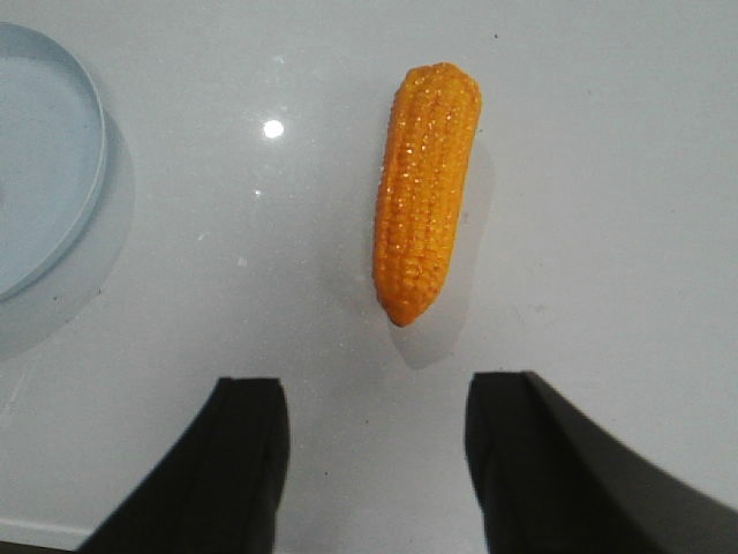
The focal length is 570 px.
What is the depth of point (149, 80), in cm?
34.7
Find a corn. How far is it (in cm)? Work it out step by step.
Location: (436, 106)
Endpoints: (394, 322), (445, 64)
Span in pixels = √((445 − 394)² + (322 − 64)²) = 263 px
Real span ≈ 13.4 cm
Distance from the camera = focal length × real span ÷ span in pixels = 570 × 13.4 ÷ 263 = 29.0 cm
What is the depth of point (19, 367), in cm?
29.7
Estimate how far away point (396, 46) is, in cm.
34.6
